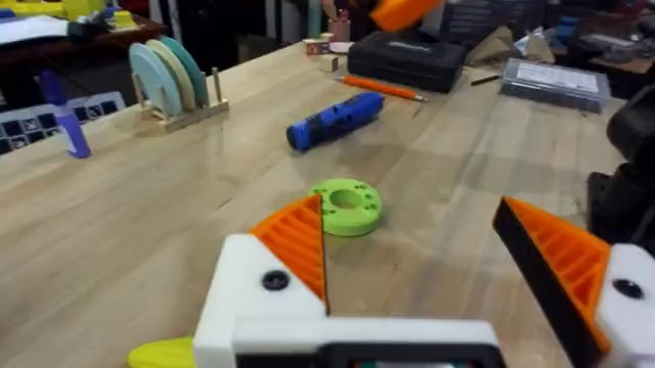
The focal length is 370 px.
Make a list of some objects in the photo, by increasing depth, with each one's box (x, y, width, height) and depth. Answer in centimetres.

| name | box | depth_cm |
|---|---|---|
| green round disc | [310, 179, 73, 57] | 44.8 |
| purple glue bottle | [40, 71, 51, 87] | 49.1 |
| colored plate | [145, 40, 51, 70] | 54.7 |
| colored plate | [129, 43, 53, 73] | 54.8 |
| colored plate | [160, 36, 49, 70] | 57.9 |
| clear plastic box | [500, 58, 111, 55] | 73.4 |
| orange pencil | [337, 76, 91, 25] | 75.4 |
| black plastic case | [348, 32, 119, 61] | 77.1 |
| small wooden block | [320, 55, 19, 18] | 82.8 |
| yellow object | [114, 10, 22, 19] | 142.8 |

